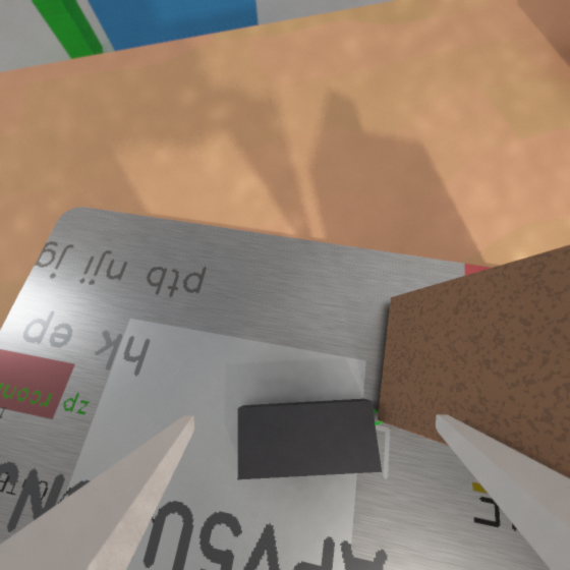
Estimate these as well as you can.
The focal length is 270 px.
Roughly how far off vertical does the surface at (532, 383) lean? 20°.
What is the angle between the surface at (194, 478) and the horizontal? 0°.
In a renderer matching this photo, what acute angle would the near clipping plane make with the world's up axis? 71°.
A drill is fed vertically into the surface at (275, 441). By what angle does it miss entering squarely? 0°.
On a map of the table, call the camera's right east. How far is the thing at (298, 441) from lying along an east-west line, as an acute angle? 3°.
